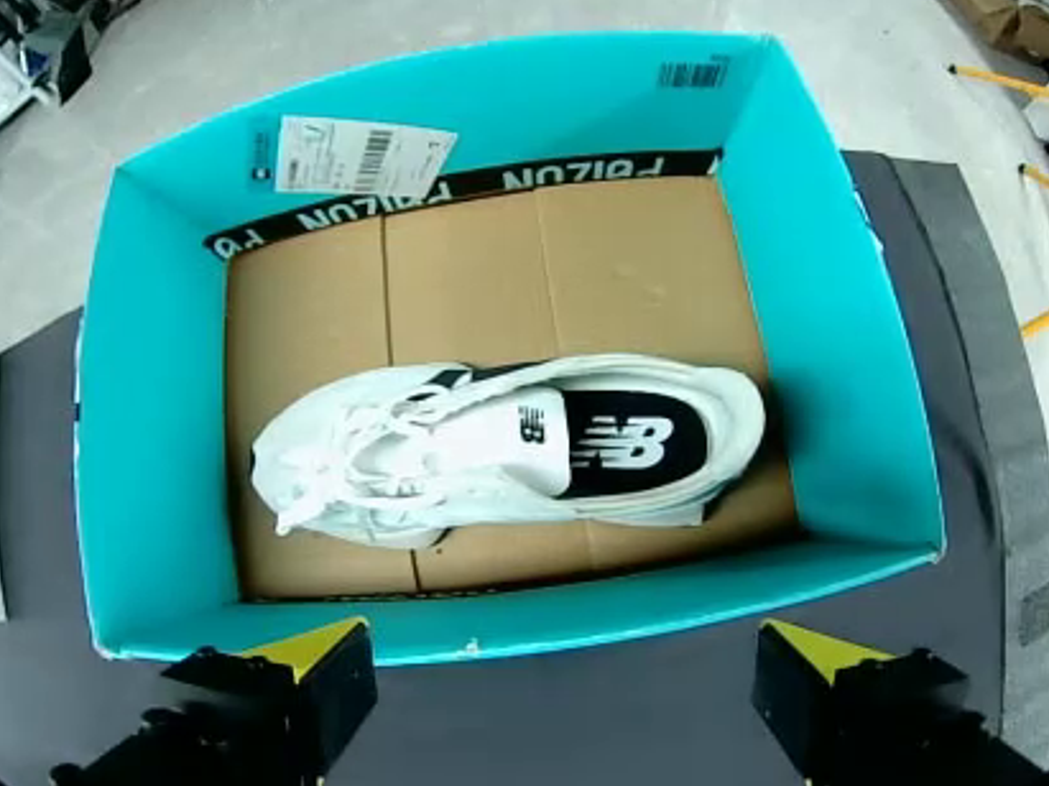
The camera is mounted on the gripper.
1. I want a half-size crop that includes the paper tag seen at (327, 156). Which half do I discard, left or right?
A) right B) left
A) right
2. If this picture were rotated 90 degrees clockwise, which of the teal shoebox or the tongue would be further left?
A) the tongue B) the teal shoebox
A) the tongue
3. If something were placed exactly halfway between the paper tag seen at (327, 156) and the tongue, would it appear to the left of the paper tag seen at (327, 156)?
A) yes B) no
B) no
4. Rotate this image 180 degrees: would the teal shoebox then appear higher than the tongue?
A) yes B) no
B) no
